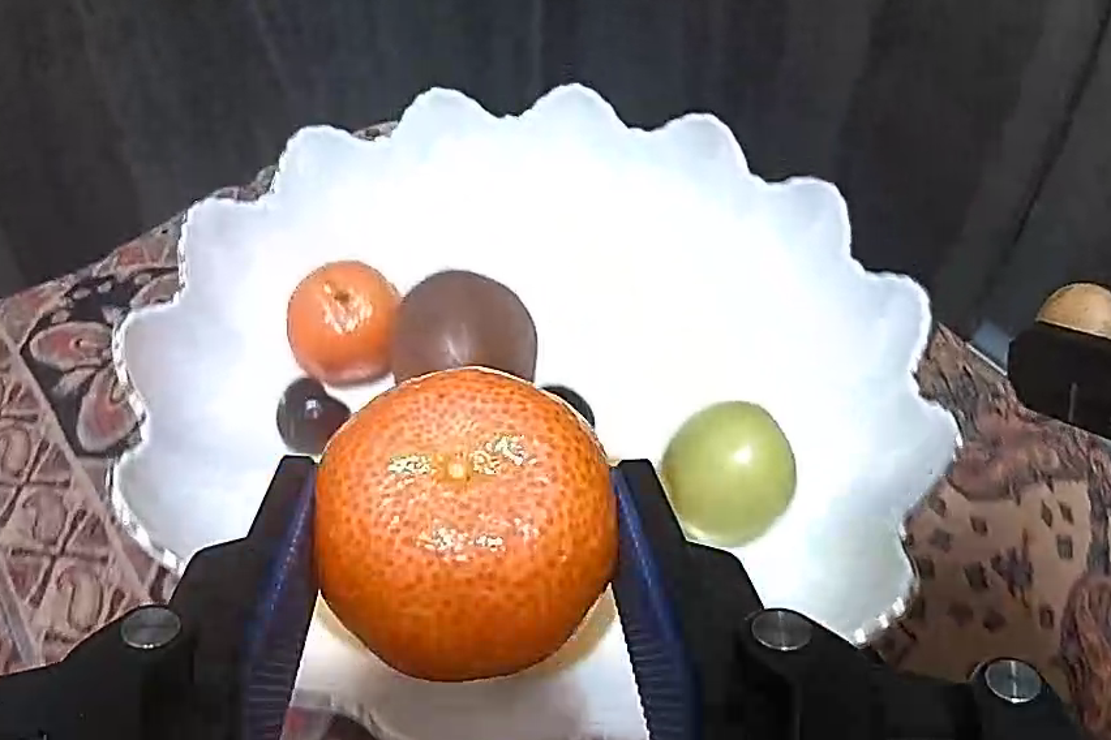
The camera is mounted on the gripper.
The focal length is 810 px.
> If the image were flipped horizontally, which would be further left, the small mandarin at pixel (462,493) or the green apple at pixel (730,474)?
the green apple
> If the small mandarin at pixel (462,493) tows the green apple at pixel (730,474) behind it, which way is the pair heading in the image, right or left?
left
